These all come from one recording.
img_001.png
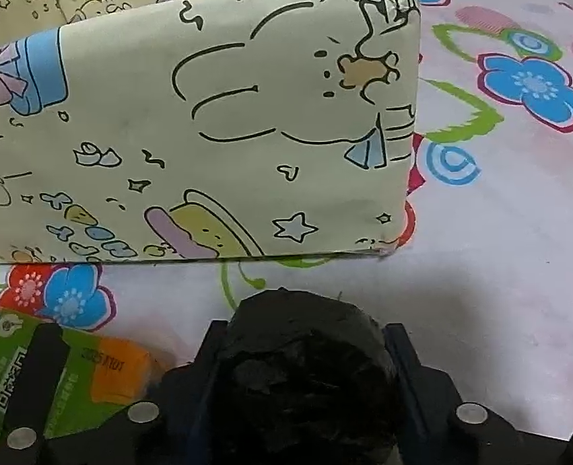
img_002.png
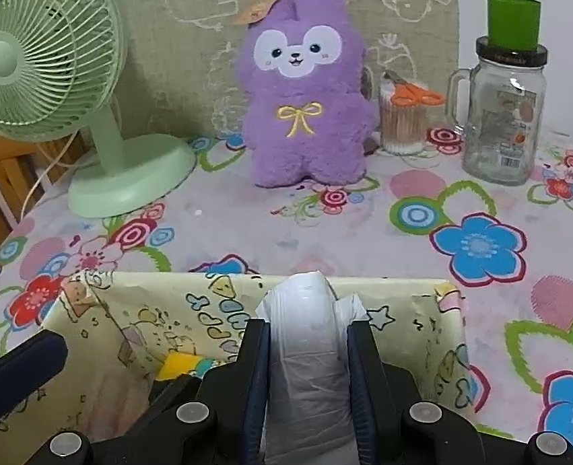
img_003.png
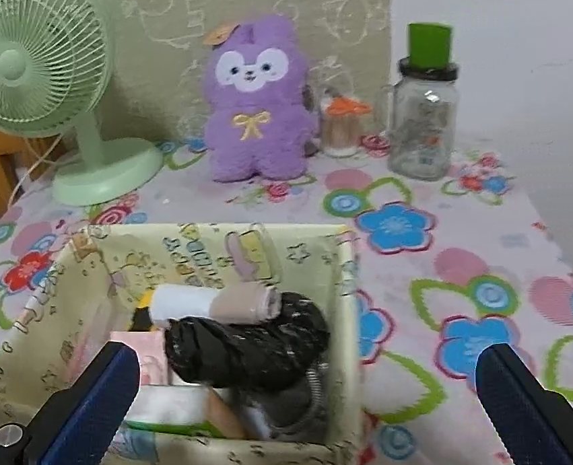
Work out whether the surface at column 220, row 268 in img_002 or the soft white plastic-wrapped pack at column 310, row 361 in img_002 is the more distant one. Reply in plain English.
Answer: That's the surface at column 220, row 268 in img_002.
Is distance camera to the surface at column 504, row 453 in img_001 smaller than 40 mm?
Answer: No.
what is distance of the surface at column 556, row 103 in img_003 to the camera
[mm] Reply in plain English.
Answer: It's 541 mm away.
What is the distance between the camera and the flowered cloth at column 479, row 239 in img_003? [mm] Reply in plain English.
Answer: I'd estimate 391 mm.
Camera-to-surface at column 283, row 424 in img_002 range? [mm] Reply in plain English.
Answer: Roughly 102 mm from the viewpoint.
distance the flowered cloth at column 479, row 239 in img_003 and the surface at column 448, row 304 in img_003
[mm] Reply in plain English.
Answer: 102 mm
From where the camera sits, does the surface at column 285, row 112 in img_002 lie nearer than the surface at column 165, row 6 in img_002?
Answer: Yes.
